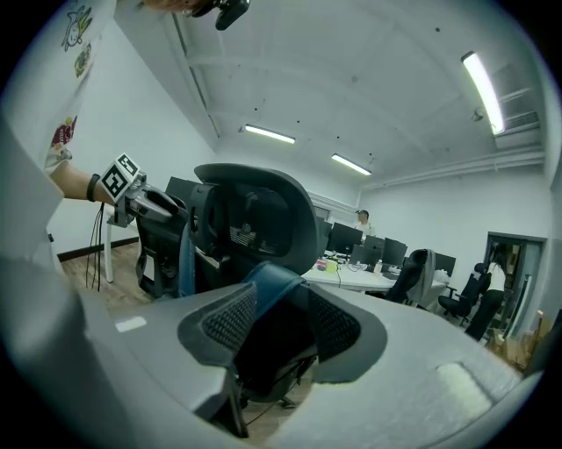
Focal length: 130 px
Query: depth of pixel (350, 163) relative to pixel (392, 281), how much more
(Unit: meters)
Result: 1.67 m.
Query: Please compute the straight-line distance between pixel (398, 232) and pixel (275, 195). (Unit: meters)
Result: 3.59 m.
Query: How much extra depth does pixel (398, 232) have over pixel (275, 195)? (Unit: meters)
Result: 2.30 m.
